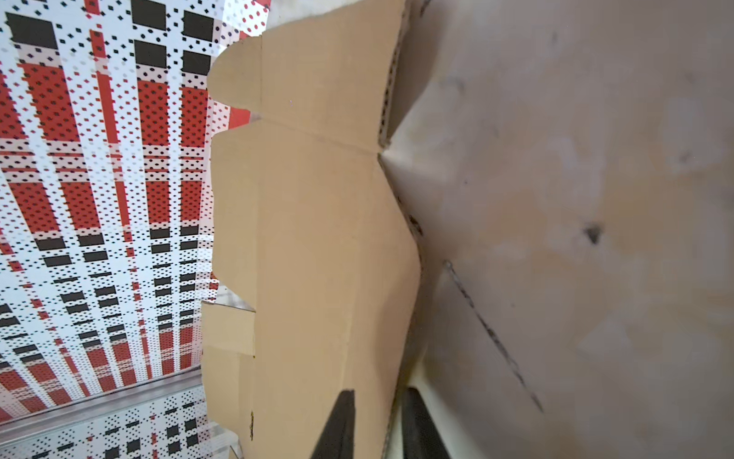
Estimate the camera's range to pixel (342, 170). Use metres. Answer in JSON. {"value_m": 0.135}
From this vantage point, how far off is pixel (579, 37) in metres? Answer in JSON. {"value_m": 0.062}
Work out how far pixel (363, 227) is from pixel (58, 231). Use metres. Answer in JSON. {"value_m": 0.404}
